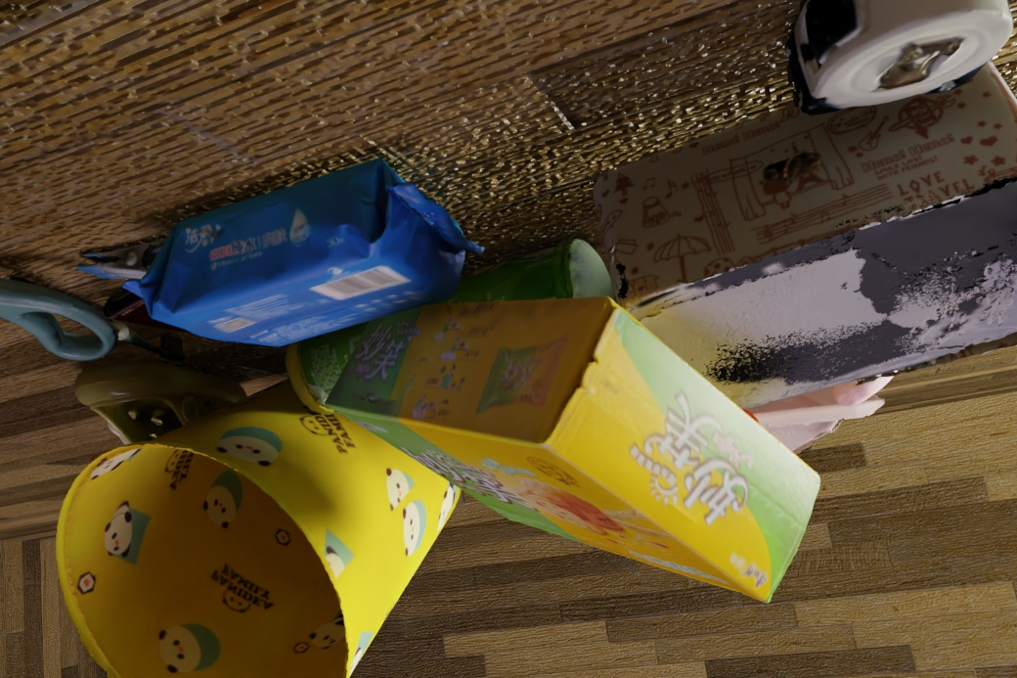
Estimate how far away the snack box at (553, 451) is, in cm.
46.1
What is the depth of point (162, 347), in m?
0.561
